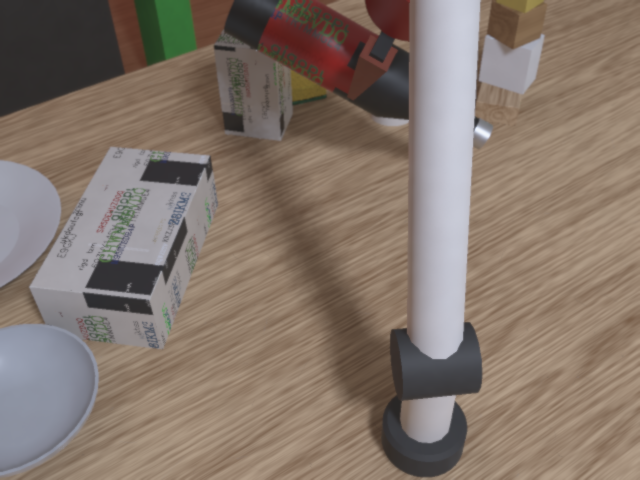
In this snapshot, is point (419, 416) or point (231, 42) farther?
point (231, 42)

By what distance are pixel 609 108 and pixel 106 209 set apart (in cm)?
67.7

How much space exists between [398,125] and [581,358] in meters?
0.410

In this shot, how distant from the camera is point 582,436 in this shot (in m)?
0.667

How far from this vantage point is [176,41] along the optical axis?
7.930 feet

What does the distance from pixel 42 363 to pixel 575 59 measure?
2.773ft

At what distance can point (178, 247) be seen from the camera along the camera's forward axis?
2.489 feet

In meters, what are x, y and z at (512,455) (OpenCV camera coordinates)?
(0.169, 0.189, 0.655)

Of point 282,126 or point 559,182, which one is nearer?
point 559,182

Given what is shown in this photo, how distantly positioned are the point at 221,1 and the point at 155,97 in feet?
7.489

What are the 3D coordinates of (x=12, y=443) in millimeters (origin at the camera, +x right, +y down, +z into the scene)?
(-275, 182, 668)

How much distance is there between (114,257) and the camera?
72.9 centimetres

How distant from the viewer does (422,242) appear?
512 millimetres

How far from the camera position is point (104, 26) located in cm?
228.4

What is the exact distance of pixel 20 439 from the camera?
0.670 m

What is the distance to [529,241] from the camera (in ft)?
2.759

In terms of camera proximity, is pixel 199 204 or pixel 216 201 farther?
pixel 216 201
